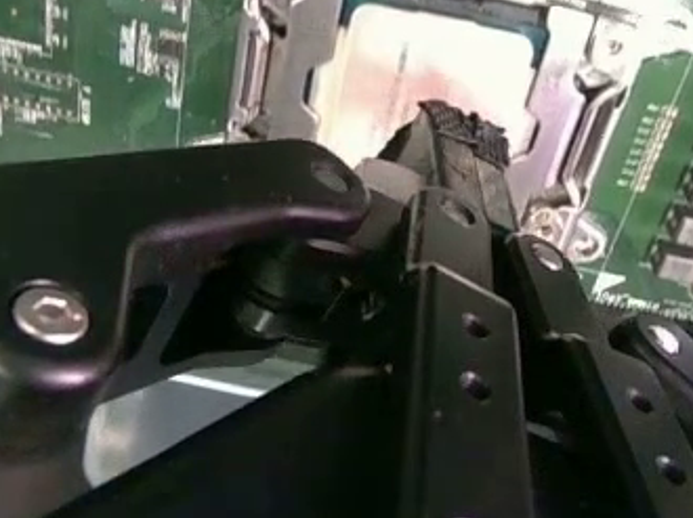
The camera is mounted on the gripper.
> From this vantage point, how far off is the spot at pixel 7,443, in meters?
0.071 m
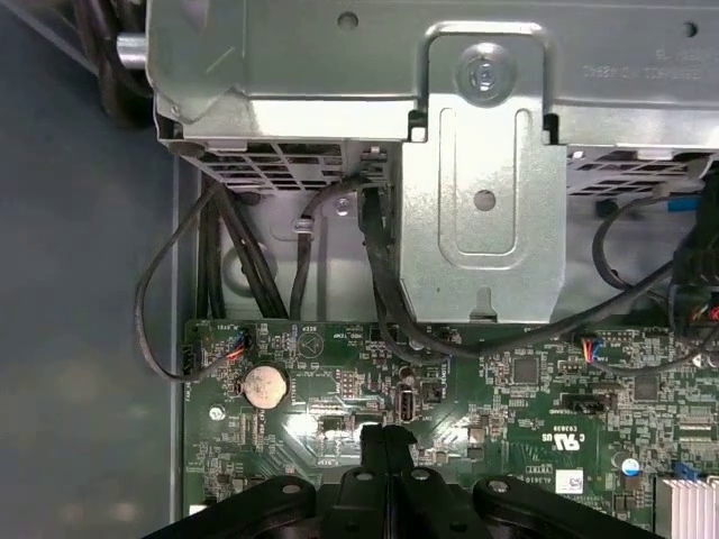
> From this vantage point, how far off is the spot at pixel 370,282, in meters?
0.225 m
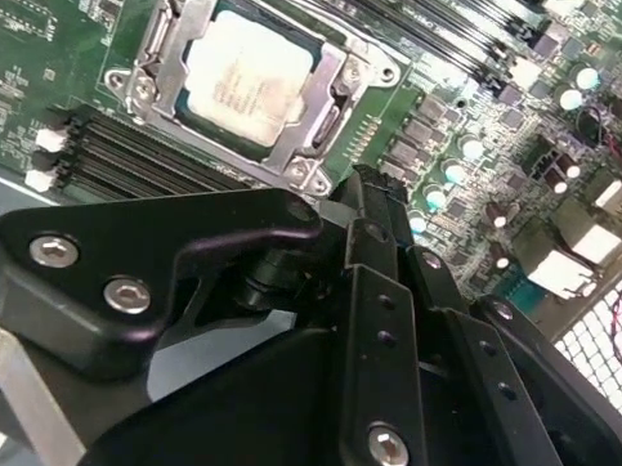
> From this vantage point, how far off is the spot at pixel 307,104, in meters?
0.201 m
